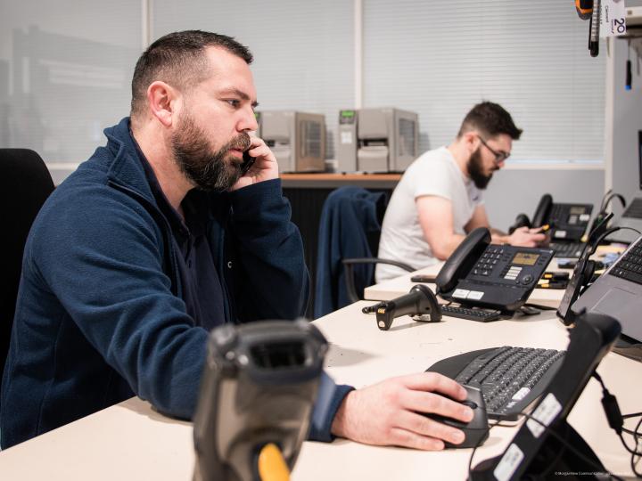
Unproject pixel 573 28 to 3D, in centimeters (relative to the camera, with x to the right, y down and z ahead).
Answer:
(167, -140, 467)

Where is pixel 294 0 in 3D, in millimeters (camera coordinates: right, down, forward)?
(-199, -1818, 5355)

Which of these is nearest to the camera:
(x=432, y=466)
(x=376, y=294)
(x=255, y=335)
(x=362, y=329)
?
(x=255, y=335)

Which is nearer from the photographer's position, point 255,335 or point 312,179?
point 255,335

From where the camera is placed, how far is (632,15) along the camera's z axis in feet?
6.47

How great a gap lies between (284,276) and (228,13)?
453cm

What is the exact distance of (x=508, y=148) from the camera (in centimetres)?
326

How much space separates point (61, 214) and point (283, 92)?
14.9ft

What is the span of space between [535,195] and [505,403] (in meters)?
3.96

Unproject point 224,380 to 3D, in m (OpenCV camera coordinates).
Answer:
(-0.06, 0.08, 0.41)

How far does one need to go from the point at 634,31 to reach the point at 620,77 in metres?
1.53

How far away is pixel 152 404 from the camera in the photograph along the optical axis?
3.04 feet

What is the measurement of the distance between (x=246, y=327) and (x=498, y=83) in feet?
15.5

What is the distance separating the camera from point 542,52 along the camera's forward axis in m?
4.73

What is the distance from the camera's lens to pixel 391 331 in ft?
4.79

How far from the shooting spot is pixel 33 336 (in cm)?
113

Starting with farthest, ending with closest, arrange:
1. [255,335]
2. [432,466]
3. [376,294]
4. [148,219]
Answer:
[376,294] → [148,219] → [432,466] → [255,335]

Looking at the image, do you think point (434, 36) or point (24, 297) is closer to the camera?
point (24, 297)

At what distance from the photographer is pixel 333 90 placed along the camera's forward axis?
5.27m

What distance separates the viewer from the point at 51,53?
20.1ft

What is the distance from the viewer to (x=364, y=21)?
516cm

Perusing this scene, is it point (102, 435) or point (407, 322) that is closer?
point (102, 435)

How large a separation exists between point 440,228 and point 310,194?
171 centimetres
